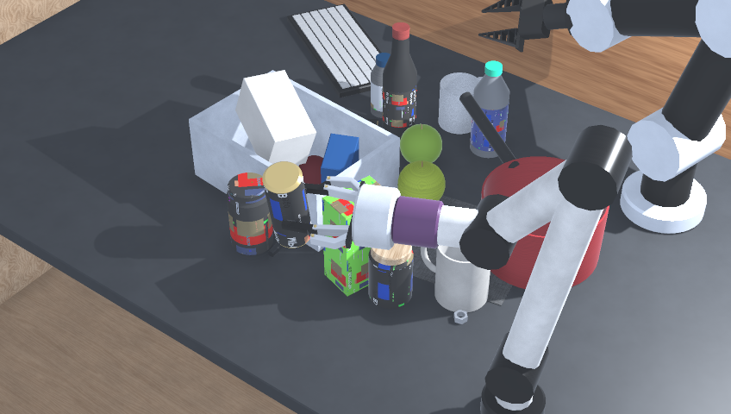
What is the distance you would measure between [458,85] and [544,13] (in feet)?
0.696

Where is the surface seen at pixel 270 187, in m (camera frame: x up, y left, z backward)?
(0.025, 0.124, -1.542)

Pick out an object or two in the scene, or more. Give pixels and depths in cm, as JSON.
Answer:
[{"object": "mug", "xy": [452, 103], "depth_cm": 214.0}, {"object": "jar", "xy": [390, 276], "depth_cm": 178.5}]

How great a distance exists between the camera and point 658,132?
6.128ft

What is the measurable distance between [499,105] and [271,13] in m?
0.664

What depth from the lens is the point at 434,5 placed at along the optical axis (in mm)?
2434

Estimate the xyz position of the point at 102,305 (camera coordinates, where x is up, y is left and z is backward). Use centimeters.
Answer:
(-22.5, 60.2, -271.3)

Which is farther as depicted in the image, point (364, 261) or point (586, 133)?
point (364, 261)

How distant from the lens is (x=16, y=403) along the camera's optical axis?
249.5cm

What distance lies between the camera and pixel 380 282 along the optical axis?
1799 mm

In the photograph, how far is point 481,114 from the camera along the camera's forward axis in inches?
78.51

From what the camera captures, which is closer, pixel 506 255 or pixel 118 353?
pixel 506 255

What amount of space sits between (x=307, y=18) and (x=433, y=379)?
39.07 inches

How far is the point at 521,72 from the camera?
238.5cm

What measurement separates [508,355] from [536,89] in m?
0.835

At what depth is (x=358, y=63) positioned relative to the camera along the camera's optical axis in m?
2.326

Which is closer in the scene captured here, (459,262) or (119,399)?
(459,262)

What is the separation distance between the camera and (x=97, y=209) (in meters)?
2.019
